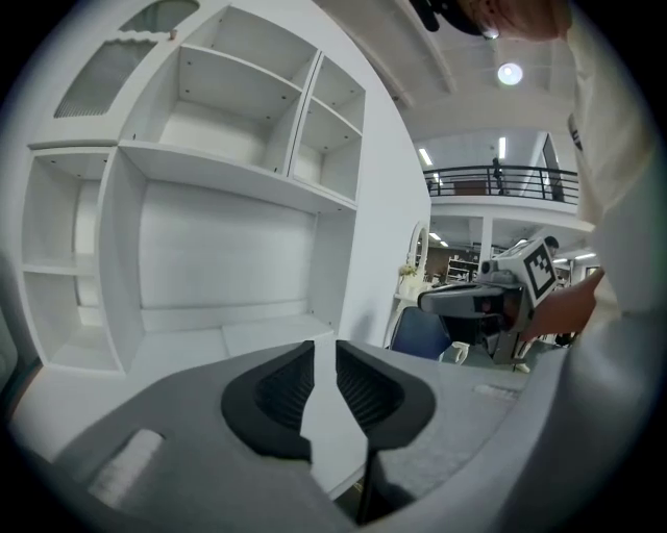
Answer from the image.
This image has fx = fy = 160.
Looking at the surface at (340, 191) and the surface at (250, 349), what sits nearer the lens is the surface at (250, 349).
The distance separating the surface at (443, 198) and the surface at (250, 349) is roughly 188.0 in.
The z-distance from the camera to the surface at (443, 198) is 133.6 in.
In this image, the depth of the surface at (246, 146) is roughly 18.6 in.
The estimated distance from the surface at (340, 191) to the surface at (323, 187) is 7.4 in.
